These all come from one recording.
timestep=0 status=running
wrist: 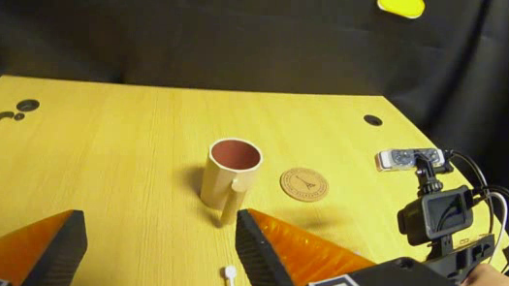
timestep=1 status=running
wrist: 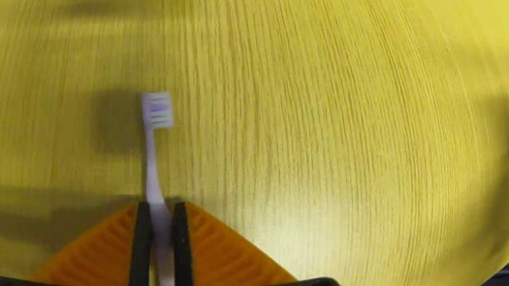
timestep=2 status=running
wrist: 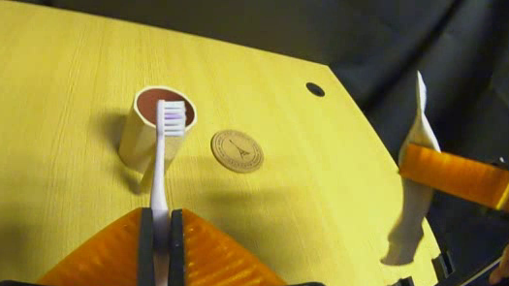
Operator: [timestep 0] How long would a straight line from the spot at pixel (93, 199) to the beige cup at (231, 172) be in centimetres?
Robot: 20.4 centimeters.
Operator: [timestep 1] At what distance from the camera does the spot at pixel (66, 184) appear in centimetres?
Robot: 13.5 centimeters.
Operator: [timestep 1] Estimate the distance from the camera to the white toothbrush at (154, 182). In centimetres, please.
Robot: 14.6 centimeters.
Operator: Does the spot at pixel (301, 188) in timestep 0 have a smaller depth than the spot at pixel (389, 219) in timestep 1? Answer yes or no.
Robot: No.
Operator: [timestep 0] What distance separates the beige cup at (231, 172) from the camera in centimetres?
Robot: 39.2 centimeters.
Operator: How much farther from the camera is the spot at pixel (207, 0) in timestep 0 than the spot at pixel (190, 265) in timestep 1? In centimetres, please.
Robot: 44.4 centimeters.
